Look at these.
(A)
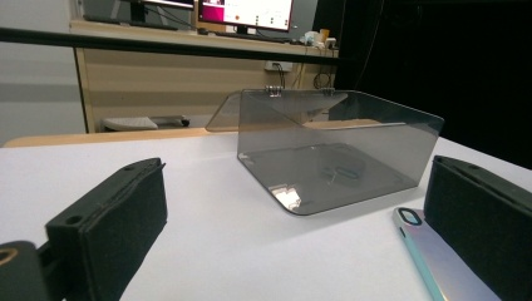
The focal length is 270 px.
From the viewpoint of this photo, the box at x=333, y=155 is 0.270 m away.
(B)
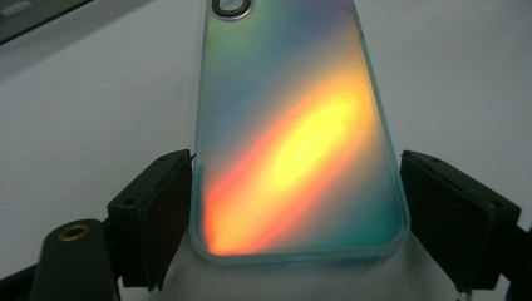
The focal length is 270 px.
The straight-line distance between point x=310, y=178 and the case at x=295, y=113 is 0.026 m.
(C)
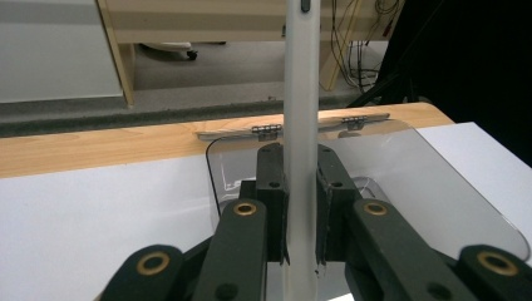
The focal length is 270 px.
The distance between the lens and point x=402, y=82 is 1.336 m.
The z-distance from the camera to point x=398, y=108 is 0.548 m.
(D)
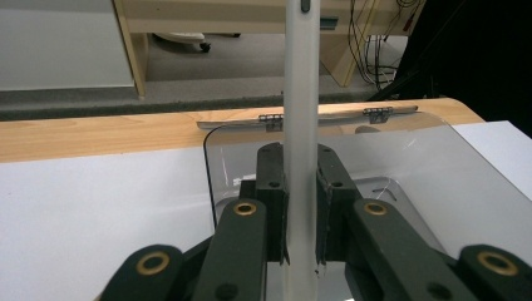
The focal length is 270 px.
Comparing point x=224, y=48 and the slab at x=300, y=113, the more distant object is point x=224, y=48.
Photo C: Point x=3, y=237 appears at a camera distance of 0.260 m.
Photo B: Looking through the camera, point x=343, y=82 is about 0.109 m away.
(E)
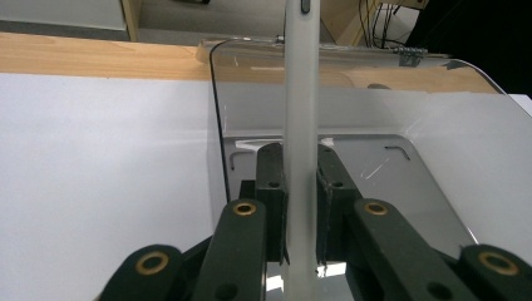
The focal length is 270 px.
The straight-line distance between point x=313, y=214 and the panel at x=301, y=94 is 0.039 m.
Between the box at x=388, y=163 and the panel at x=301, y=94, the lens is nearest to the panel.
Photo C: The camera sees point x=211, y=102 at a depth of 1.508 m.
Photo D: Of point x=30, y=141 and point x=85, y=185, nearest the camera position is point x=85, y=185.
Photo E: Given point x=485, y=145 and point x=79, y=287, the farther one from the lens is point x=485, y=145.
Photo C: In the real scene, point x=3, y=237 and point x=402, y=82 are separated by 1.477 m, point to point.
